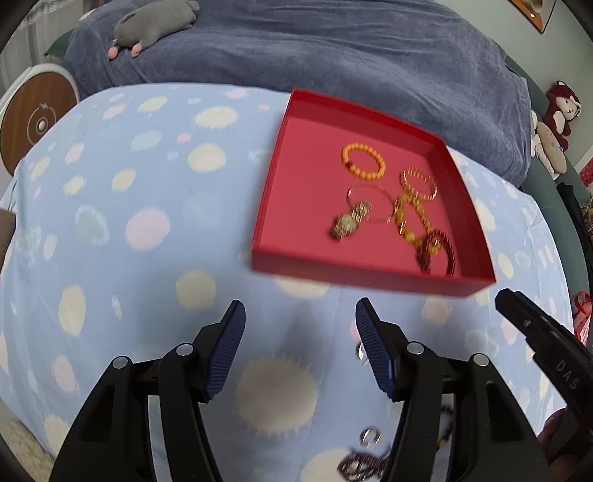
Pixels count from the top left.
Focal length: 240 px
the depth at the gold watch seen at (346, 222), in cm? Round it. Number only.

22

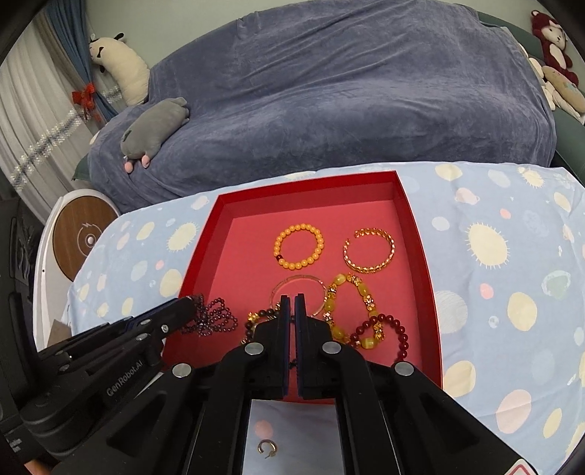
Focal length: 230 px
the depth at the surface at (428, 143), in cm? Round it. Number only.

63

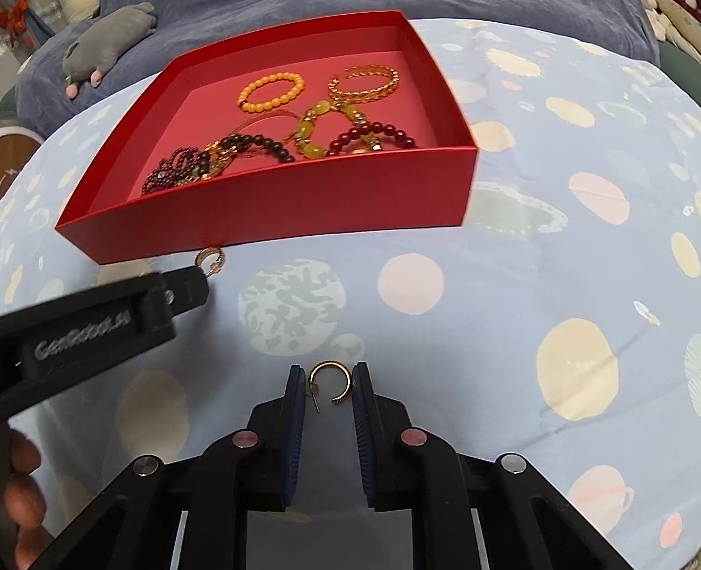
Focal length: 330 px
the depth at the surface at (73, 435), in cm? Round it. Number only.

13

